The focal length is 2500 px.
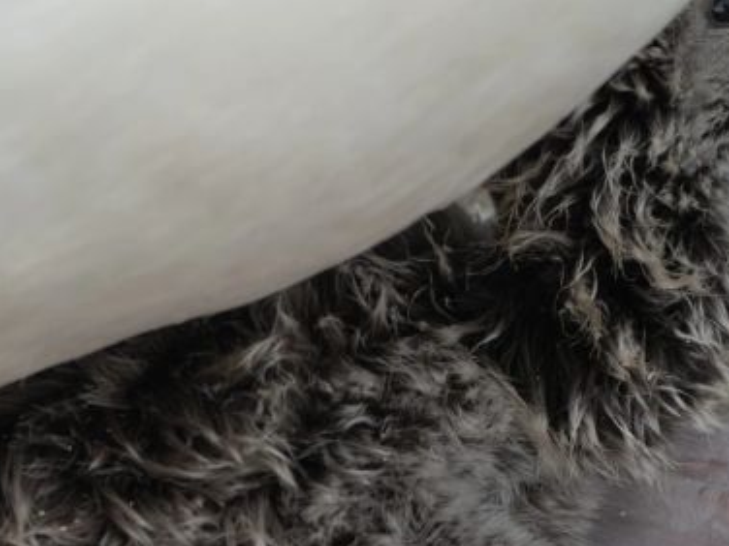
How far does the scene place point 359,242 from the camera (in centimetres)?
301

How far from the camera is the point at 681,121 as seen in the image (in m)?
3.61

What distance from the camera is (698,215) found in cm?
366

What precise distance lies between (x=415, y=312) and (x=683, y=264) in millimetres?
406

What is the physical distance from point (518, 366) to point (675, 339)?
23cm

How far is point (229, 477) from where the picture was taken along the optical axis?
3.41 m

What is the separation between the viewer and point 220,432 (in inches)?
133

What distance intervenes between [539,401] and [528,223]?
0.26 metres

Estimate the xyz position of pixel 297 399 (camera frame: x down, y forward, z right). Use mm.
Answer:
(175, 3442, -92)

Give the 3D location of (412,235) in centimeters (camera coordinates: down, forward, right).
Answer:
(-5, 356, 7)

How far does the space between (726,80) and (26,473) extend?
1158mm

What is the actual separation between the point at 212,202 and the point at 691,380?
1.10 m

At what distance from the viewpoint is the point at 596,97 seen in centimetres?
358

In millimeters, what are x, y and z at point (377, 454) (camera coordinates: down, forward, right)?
(251, 3456, 18)

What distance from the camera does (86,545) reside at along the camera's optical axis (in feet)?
11.2

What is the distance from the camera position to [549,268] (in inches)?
140

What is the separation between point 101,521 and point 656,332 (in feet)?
2.77

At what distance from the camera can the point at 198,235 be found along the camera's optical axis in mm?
2844
